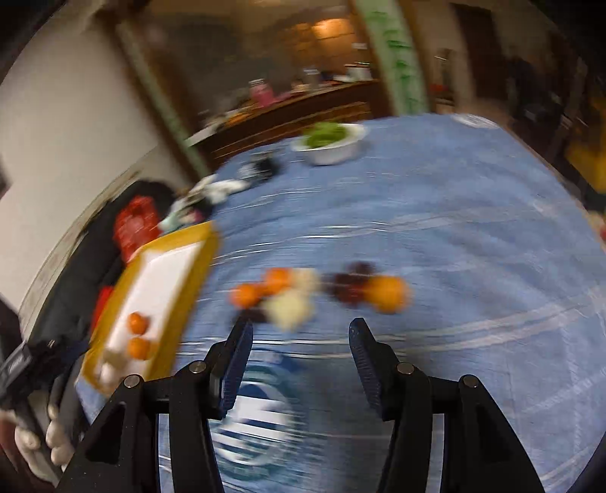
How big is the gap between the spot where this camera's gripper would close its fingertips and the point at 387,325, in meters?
0.10

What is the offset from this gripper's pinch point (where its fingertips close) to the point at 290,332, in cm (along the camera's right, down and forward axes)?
(-1.0, 3.4, 9.5)

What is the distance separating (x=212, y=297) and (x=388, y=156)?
1.295ft

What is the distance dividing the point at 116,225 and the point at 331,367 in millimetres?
1137

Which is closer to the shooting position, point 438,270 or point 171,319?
point 438,270

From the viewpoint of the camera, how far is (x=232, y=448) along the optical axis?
0.15 metres

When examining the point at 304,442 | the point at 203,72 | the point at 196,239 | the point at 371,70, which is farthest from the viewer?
the point at 203,72

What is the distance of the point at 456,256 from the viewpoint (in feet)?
0.67

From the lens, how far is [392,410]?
2.38 inches

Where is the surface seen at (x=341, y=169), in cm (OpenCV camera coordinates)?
(8.1, -17.6, 41.5)

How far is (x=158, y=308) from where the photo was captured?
1.092 ft

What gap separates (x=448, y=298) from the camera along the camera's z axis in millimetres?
182

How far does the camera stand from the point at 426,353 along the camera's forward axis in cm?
15.9

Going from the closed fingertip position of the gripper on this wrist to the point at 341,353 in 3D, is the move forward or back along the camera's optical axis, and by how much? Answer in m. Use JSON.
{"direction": "forward", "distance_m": 0.061}

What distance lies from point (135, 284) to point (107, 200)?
1.21m

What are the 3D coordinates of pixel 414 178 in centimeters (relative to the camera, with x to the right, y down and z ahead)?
(18.2, -13.1, 31.7)

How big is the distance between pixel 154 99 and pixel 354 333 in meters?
1.94

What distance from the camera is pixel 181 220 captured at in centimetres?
50.3

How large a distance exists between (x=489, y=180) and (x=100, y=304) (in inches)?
51.19

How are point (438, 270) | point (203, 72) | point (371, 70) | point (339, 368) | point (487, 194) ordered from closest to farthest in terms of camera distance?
point (339, 368) < point (438, 270) < point (487, 194) < point (371, 70) < point (203, 72)

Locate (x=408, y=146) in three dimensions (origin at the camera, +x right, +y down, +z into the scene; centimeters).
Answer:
(22.2, -23.6, 39.4)

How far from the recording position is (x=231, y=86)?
1.11 metres

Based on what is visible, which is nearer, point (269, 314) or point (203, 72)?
point (269, 314)

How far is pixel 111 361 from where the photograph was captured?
0.26m

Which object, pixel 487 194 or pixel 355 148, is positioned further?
pixel 355 148

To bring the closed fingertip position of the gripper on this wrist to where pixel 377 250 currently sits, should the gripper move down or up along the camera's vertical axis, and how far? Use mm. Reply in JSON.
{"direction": "up", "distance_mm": 49}

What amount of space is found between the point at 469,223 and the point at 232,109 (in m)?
1.53
